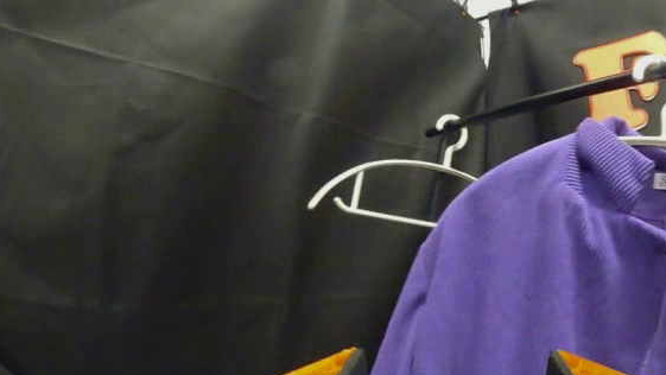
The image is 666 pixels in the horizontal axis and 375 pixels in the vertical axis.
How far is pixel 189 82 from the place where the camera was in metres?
0.56

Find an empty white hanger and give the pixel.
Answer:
(381, 189)

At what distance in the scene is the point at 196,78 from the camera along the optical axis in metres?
0.57

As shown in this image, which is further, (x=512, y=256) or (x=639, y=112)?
(x=639, y=112)

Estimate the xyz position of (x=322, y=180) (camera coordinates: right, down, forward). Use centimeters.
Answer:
(-2.1, -1.3, 71.4)

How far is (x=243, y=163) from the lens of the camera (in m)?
0.62

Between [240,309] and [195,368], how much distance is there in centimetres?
14.4

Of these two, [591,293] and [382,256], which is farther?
[382,256]

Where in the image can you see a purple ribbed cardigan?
[524,302]

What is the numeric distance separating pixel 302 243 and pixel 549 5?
1.08 meters

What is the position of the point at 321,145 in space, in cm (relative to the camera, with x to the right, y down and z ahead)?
(-2.4, -8.9, 71.9)

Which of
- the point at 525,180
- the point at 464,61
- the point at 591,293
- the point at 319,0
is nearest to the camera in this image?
the point at 591,293

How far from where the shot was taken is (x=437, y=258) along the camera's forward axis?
0.29 meters

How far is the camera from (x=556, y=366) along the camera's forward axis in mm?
108

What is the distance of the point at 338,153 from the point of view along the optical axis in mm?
744

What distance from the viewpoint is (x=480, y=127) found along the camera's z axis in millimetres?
1018

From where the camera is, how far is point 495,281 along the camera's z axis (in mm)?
262

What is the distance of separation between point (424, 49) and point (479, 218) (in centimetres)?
79.5

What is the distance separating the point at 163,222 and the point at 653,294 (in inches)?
23.11
